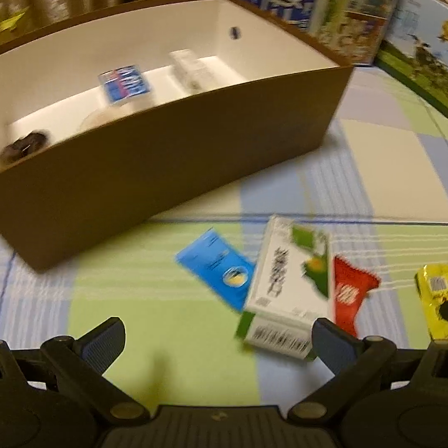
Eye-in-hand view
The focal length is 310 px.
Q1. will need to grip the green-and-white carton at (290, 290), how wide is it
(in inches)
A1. approx. 2.1in

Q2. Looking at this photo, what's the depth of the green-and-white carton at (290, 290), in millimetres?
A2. approx. 190mm

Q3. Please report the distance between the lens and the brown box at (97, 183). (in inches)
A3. approx. 7.9in

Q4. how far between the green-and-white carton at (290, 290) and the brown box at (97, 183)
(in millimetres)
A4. approx. 147mm

